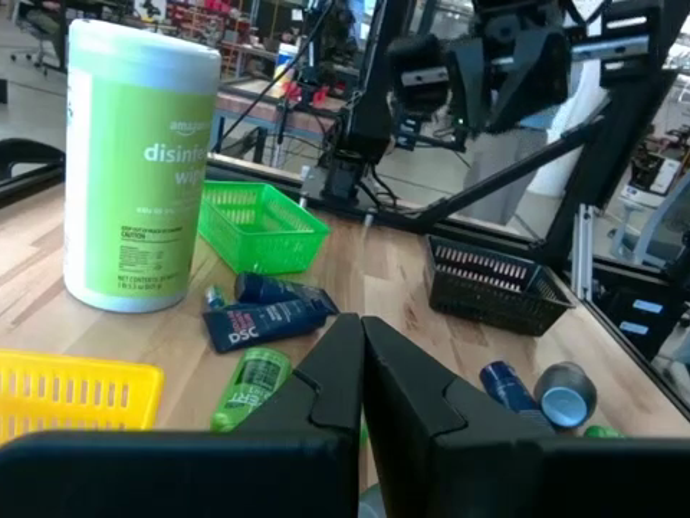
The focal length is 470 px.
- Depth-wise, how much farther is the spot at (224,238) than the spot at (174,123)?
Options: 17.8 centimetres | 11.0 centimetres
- 17.8 centimetres
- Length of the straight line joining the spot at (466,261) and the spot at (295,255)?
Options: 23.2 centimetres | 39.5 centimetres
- 23.2 centimetres
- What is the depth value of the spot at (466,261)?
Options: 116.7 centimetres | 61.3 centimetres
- 61.3 centimetres
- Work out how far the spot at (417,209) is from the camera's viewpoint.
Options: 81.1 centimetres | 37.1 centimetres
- 81.1 centimetres
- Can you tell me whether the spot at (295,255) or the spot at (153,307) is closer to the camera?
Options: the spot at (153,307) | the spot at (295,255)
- the spot at (153,307)
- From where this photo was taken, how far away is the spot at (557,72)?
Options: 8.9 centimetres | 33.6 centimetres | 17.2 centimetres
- 33.6 centimetres
